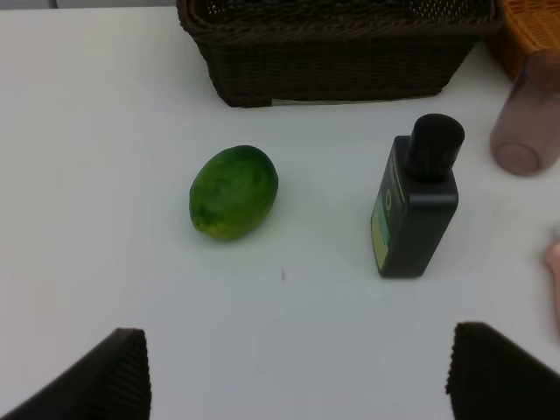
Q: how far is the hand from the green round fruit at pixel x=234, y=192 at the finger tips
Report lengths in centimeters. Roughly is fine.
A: 28 centimetres
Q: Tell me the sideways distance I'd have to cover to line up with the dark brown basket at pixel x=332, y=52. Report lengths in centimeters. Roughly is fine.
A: 4 centimetres to the right
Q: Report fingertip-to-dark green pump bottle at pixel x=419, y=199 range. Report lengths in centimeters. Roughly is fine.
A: 24 centimetres
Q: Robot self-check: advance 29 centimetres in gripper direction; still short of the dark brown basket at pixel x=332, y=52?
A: Yes
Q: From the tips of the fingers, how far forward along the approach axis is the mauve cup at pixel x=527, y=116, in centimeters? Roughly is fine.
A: 35 centimetres
